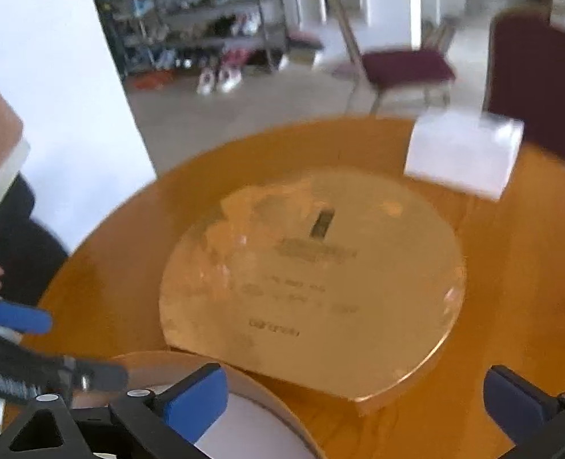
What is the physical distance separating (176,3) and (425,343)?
3.66 m

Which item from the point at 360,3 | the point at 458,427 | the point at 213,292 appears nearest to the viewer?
the point at 458,427

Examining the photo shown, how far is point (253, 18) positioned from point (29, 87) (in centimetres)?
215.1

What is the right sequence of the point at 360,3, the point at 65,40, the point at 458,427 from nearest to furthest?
the point at 458,427
the point at 65,40
the point at 360,3

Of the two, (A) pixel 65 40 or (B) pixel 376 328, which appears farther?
(A) pixel 65 40

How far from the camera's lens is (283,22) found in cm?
302.7

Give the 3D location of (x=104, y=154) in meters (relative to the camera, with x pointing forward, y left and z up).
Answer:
(1.829, 0.826, 0.359)

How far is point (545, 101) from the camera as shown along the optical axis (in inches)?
39.63

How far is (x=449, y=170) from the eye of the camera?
588 mm

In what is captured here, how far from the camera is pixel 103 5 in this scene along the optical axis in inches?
134.35

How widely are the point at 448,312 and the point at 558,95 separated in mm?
958

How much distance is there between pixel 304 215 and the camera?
54.1 cm

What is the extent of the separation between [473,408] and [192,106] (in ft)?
10.09

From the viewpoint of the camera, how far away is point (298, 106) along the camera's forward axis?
275.9 cm

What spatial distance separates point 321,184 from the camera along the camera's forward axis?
1.894ft

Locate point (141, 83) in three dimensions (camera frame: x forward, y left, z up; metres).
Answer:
(3.529, 1.283, 1.310)

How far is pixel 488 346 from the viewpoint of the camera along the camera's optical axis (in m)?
0.40

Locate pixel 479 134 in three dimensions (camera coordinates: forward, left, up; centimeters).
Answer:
(55.6, -27.6, 14.4)

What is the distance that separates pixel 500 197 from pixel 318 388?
39.1 cm

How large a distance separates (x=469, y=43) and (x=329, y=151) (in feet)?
10.62

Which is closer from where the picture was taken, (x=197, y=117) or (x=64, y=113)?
(x=64, y=113)

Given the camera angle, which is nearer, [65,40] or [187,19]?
[65,40]

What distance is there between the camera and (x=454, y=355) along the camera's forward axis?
1.313 ft
